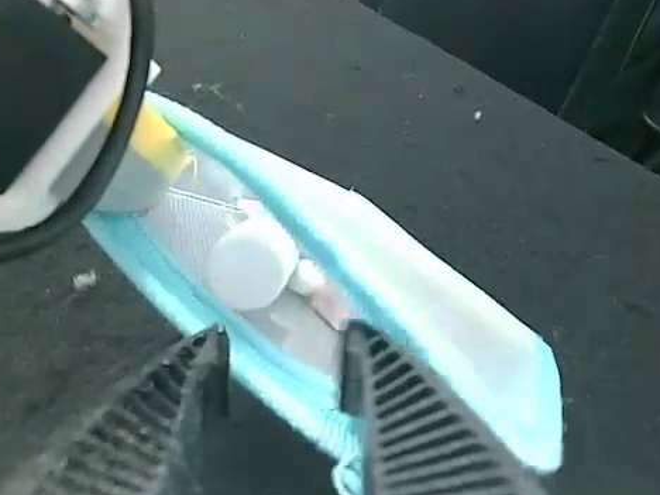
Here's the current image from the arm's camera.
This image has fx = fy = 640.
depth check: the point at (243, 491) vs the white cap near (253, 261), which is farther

The point at (243, 491).

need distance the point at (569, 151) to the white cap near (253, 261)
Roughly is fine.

31 cm.

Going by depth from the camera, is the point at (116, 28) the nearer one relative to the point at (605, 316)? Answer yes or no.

Yes.

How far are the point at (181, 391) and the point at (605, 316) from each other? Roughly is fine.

27 cm.

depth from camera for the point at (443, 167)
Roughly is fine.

38 cm.

